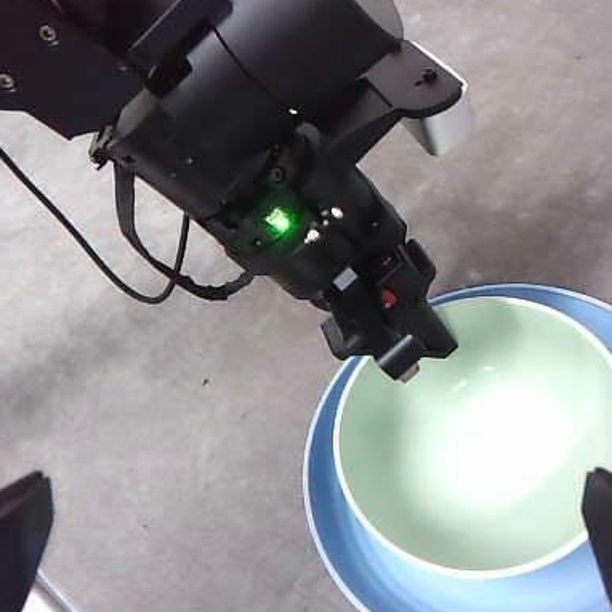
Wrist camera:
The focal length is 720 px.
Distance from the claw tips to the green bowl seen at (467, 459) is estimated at 27.6 centimeters.
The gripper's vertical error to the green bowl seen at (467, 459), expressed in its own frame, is 13.6 centimeters down.
